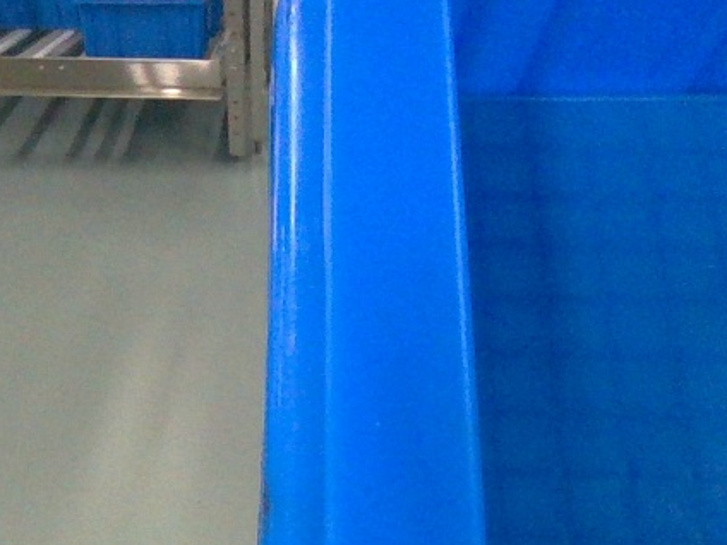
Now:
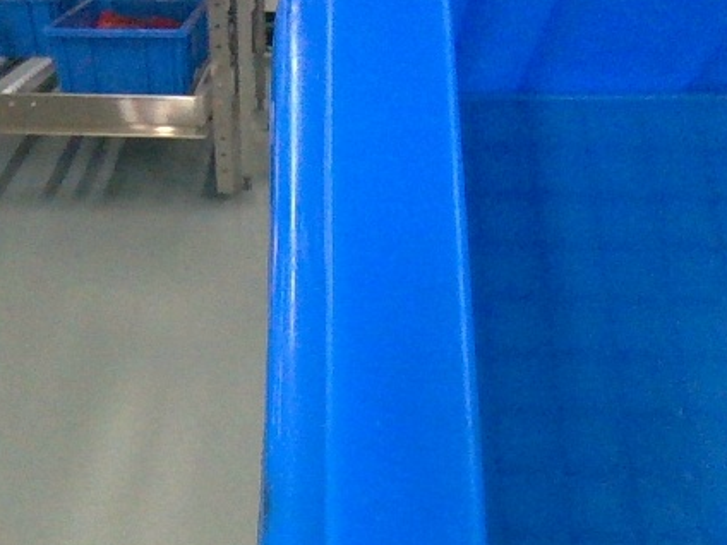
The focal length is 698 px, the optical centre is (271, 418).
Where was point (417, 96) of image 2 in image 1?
moved
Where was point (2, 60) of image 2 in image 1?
[29, 31]
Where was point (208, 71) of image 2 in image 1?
[222, 38]
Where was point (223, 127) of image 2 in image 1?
[236, 91]
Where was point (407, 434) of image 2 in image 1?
moved
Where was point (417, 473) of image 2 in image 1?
moved
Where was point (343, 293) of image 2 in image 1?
moved
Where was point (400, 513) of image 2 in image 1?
moved
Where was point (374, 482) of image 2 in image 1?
moved
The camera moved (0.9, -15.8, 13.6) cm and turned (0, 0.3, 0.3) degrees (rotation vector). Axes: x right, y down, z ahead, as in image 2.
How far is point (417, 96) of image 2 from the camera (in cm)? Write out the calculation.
Same point in image 1: it moved, so can't triangulate
Depth ≈ 7.5 cm
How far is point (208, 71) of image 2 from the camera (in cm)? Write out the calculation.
Same point in image 1: (222, 38)
Lens distortion: small
Corrected for the turn = (222, 38) rotated by (0, -0.3, -0.3) degrees = (216, 38)
Shift in y = 38 - 71 = -33 px
Pixels from centre = 38 - 418 = -380 px
Depth = (focal length * move down - pixels from centre * move ahead) / shift = (698 * (-15.8) - (-380) * 13.6) / (-33) = (-11028.4 - (-5168)) / (-33) = -5860.4 / (-33) = 177.6 cm
